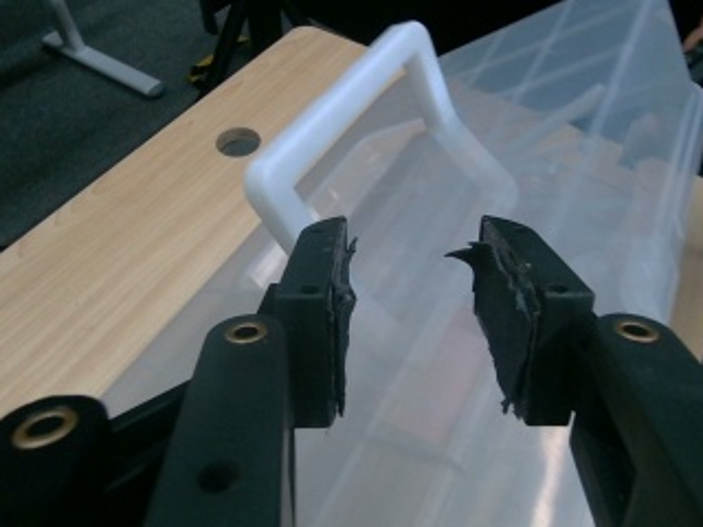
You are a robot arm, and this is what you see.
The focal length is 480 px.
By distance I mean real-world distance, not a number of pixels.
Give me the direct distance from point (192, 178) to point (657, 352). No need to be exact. 51 centimetres.
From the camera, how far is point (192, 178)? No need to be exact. 52 centimetres.
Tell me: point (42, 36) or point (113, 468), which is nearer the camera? Point (113, 468).
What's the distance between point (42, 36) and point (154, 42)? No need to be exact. 38 centimetres.
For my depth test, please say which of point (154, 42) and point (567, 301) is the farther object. Point (154, 42).
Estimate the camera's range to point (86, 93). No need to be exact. 161 centimetres.
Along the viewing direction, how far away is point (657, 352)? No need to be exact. 7 centimetres.
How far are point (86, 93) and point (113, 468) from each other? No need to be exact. 185 centimetres.
